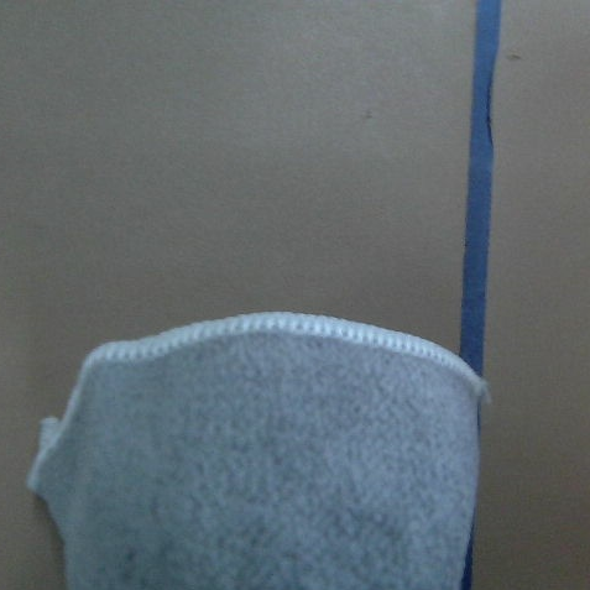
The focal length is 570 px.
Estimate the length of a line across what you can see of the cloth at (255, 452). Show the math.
Physical size ~ 14.7 cm
Edges: (38, 452), (478, 452)
Size in pixels = 478 - 38 = 440 px
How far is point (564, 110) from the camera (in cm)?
22.0
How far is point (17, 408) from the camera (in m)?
0.20
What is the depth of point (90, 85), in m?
0.20
